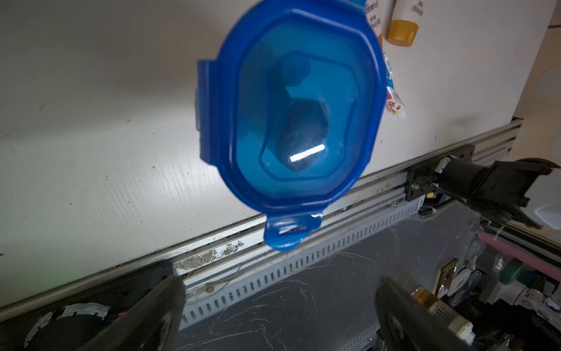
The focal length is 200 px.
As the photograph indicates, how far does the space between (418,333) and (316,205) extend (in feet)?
0.186

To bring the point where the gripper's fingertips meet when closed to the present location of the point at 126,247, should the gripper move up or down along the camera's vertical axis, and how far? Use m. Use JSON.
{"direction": "down", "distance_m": 0.022}

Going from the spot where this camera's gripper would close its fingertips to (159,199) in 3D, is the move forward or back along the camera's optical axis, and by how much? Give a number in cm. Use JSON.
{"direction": "forward", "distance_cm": 11.1}

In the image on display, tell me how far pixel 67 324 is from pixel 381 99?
1.025ft

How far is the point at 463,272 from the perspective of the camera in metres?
0.700

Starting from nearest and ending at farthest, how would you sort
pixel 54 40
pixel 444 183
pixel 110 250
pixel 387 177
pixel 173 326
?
pixel 173 326 → pixel 54 40 → pixel 110 250 → pixel 387 177 → pixel 444 183

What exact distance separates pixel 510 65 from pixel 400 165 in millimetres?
296

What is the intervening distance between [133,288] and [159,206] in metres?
0.092

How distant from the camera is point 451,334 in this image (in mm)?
62

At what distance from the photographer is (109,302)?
0.209 meters

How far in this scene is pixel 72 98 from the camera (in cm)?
15.4

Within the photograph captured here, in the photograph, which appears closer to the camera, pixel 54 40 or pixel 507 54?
pixel 54 40

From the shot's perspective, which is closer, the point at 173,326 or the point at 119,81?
the point at 173,326

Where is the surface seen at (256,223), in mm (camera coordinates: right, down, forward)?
(-32, 61, 266)

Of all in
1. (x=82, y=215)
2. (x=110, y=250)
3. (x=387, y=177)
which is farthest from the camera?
(x=387, y=177)

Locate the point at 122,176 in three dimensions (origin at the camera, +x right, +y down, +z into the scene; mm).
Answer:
(-149, 1, 185)

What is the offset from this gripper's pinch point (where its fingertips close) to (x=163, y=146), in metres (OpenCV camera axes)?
(-0.113, -0.076, 0.095)

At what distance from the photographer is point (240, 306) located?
30.8 cm

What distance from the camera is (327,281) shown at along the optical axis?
1.236ft

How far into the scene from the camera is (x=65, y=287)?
7.79 inches

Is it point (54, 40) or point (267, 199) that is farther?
point (54, 40)

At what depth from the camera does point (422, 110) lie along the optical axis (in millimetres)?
324

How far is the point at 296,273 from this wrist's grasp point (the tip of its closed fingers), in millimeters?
262

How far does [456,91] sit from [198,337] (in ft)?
1.857

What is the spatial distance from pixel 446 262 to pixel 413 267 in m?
0.189

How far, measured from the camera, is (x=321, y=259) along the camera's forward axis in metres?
0.346

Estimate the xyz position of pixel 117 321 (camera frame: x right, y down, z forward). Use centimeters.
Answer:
(-5.5, 4.7, 6.7)
